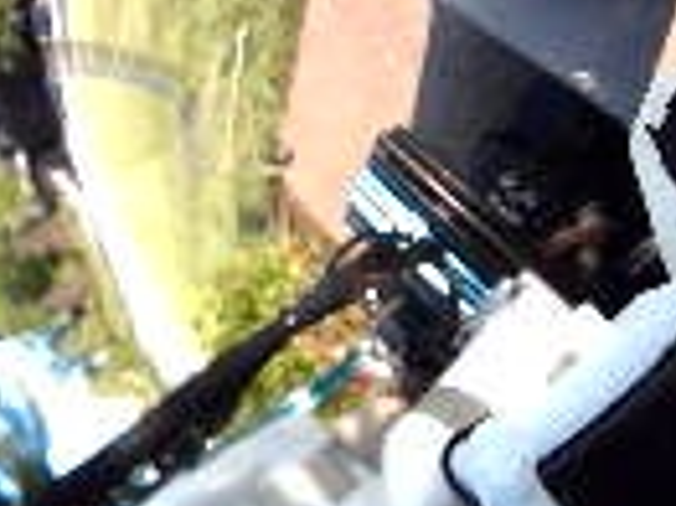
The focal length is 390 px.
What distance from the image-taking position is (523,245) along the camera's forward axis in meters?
0.420

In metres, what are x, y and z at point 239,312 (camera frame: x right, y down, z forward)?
(-0.522, 0.334, 2.180)

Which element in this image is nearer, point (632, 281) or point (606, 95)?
point (606, 95)

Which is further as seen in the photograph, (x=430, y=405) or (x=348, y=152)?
(x=348, y=152)

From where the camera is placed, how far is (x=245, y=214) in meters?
2.986

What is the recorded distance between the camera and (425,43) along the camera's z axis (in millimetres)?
1121

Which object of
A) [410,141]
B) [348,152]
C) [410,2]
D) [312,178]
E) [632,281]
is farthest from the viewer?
[312,178]

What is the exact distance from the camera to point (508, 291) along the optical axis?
16.89 inches

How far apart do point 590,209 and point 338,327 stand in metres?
1.784

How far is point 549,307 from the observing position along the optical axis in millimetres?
397

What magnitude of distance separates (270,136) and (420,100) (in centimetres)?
115.9

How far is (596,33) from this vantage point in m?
0.358

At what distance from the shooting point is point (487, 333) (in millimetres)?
443

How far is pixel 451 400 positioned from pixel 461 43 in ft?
3.370

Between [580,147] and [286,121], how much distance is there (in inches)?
68.41

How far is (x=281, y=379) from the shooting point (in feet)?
6.621

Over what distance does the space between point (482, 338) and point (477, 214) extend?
141mm

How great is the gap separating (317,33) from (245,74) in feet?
2.423

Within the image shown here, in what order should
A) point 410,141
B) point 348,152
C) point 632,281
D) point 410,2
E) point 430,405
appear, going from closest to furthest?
point 430,405, point 410,141, point 632,281, point 410,2, point 348,152

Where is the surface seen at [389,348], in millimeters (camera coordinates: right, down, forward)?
(98, 193, 806)

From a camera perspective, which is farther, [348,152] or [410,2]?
[348,152]

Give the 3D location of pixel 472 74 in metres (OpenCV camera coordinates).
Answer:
(0.409, -0.521, 1.057)

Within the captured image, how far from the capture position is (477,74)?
1.044 meters
